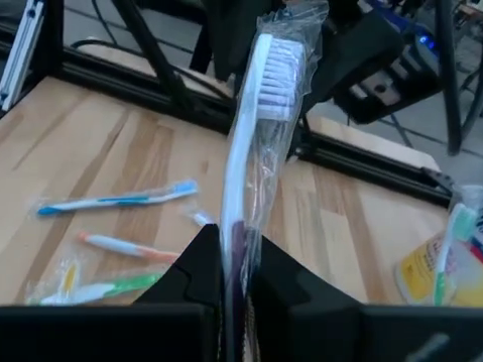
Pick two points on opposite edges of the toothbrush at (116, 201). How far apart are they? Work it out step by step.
Actual size ≈ 18.4 cm
Opposite edges: (40, 215), (196, 187)
Size in pixels = √((196 − 40)² + (215 − 187)²) = 158 px
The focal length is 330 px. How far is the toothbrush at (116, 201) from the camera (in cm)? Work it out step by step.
Distance = focal length × actual size / size in pixels = 330 × 18.4 / 158 = 38.4 cm
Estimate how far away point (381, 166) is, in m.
0.593
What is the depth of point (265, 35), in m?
0.100
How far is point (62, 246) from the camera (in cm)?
32.0
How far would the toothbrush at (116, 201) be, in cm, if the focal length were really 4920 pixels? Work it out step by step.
Distance = focal length × actual size / size in pixels = 4920 × 18.4 / 158 = 573.0 cm
